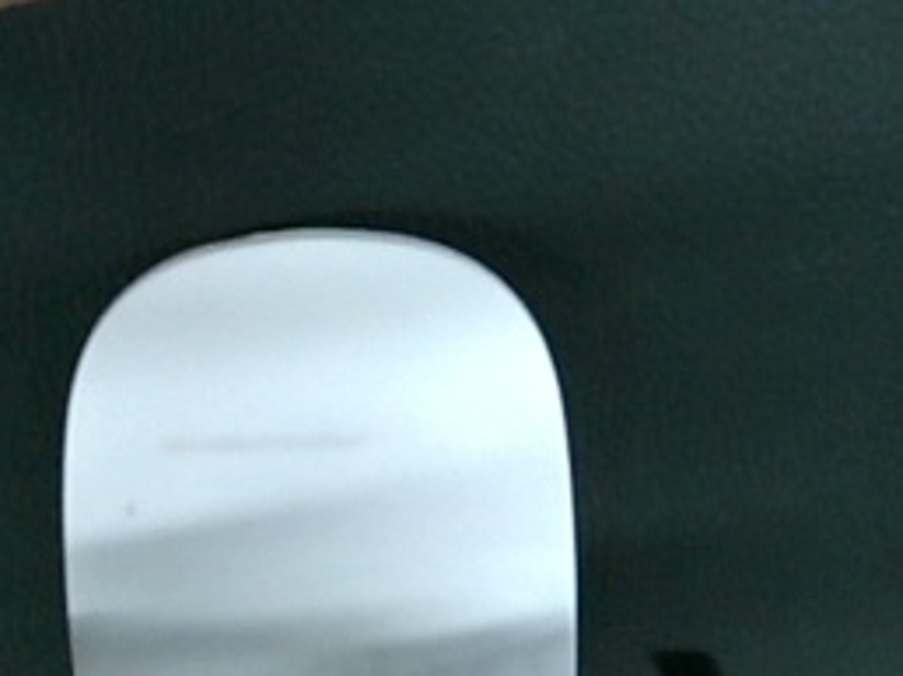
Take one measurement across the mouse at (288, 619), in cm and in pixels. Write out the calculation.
True span ≈ 5.9 cm
Endpoints: (68, 619), (575, 619)
Span in the image = 575 − 68 = 507 px
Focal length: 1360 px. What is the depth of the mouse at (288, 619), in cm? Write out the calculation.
Depth = focal length × true span ÷ span in the image = 1360 × 5.9 ÷ 507 = 15.8 cm
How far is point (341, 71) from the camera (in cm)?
15.6
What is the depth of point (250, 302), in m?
0.150
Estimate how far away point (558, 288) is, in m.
0.165
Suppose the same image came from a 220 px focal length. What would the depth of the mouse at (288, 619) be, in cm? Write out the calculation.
Depth = focal length × true span ÷ span in the image = 220 × 5.9 ÷ 507 = 2.6 cm
